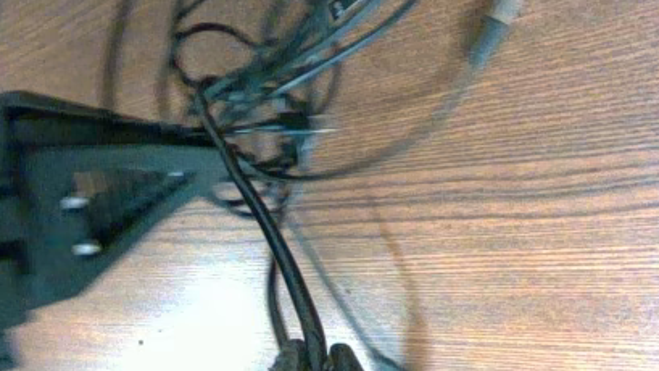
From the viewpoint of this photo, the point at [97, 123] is 19 cm away.
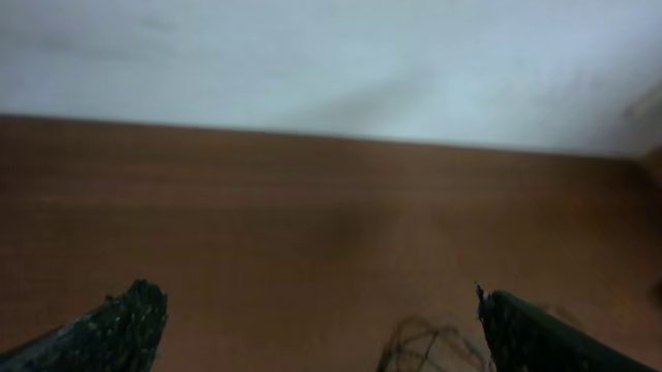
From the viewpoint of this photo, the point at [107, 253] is 41 cm away.
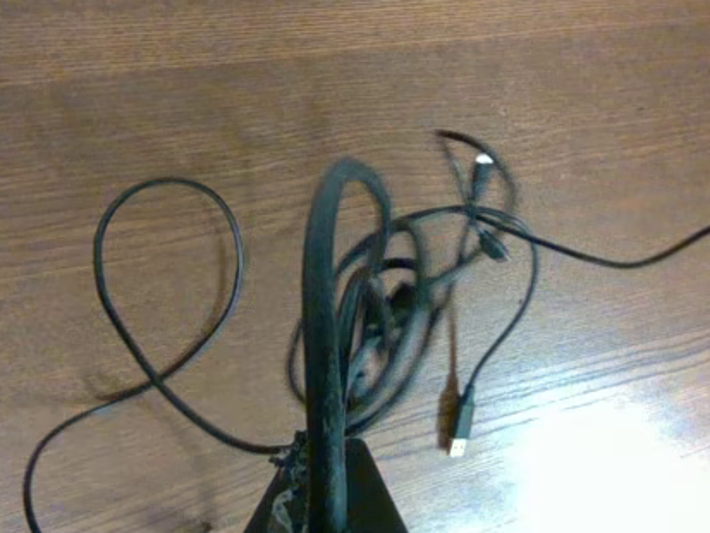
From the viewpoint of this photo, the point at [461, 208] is 38 cm away.
